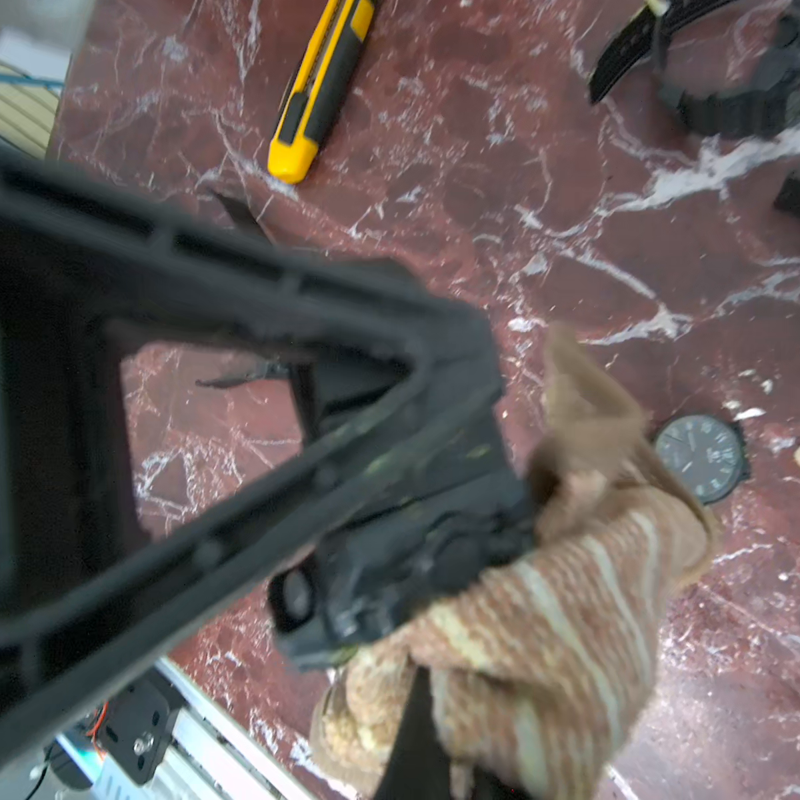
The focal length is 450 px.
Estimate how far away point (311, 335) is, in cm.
6.8
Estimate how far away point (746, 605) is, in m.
0.21
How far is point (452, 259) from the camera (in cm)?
26.9
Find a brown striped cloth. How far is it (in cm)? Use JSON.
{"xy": [506, 687], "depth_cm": 6.5}
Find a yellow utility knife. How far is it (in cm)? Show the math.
Pixel: (319, 85)
Edges: (295, 76), (344, 98)
Size in pixels = √((344 - 295)² + (98 - 76)²) = 54 px
Real size ≈ 3.4 cm
Distance from the camera = focal length · real size / size in pixels = 450 · 3.4 / 54 = 28.3 cm
